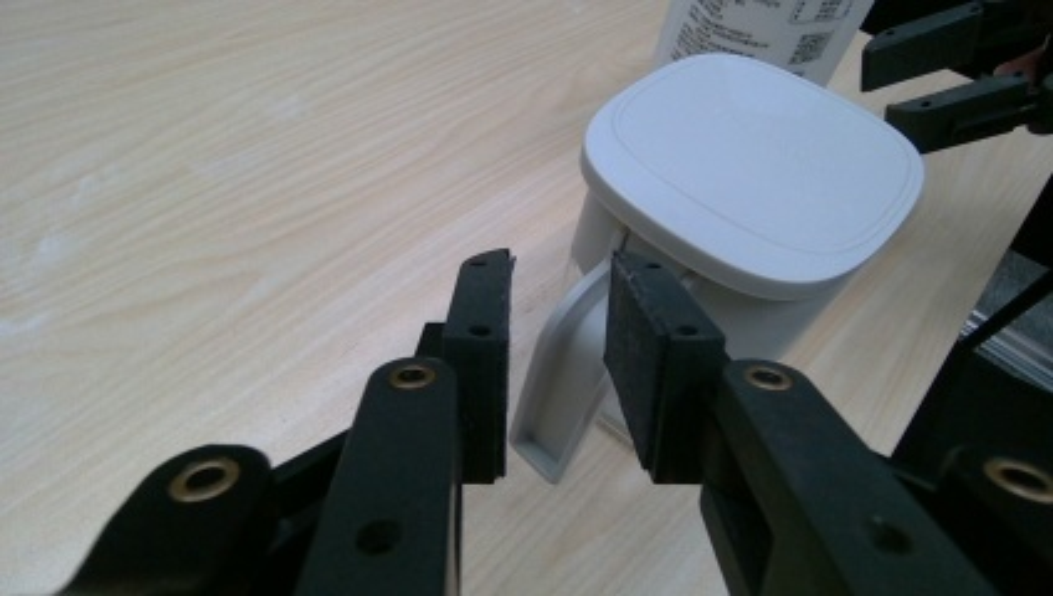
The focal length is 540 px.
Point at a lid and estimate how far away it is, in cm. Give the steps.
Pixel: (758, 177)
Edge pixels: (611, 100), (881, 244)
Apparent span = √((881 - 611)² + (244 - 100)²) = 306 px
Physical span ≈ 7.3 cm
Distance = focal length · physical span / apparent span = 540 · 7.3 / 306 = 12.9 cm
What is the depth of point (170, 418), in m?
0.195
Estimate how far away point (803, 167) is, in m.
0.134
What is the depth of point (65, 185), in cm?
25.7
